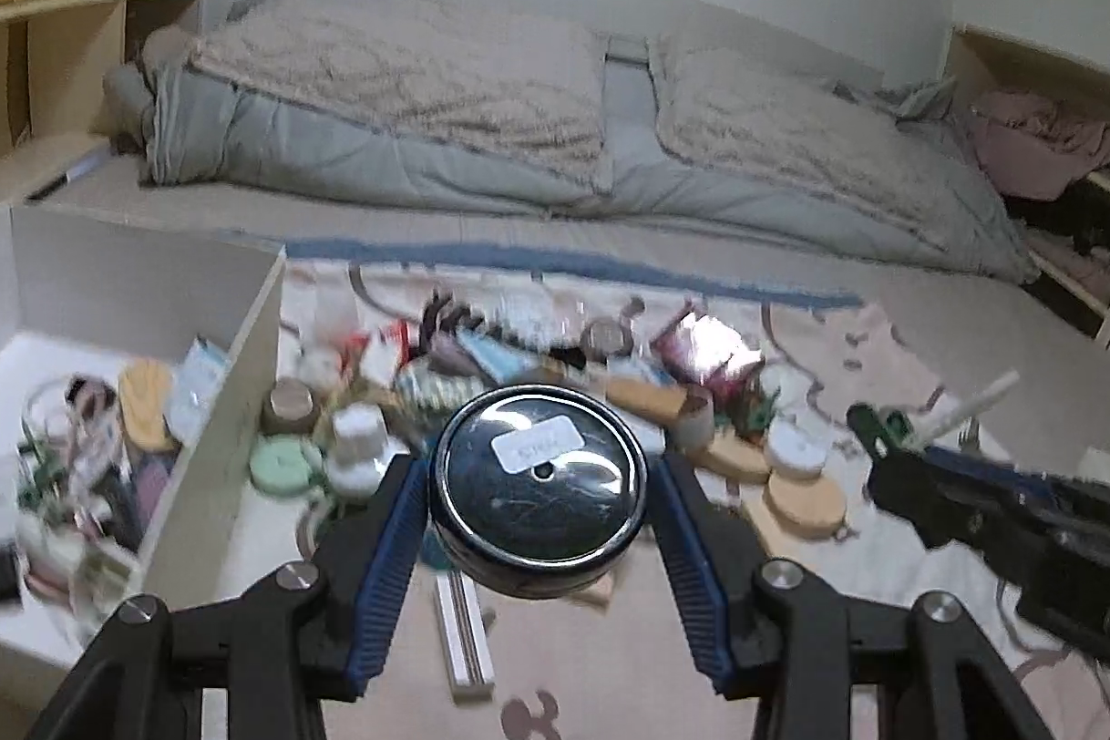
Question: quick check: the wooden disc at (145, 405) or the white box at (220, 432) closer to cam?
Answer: the white box

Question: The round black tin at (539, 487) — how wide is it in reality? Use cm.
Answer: 4.5 centimeters

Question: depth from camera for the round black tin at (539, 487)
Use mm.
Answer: 112 millimeters

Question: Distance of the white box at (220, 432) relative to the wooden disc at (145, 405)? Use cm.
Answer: 12.7 centimeters

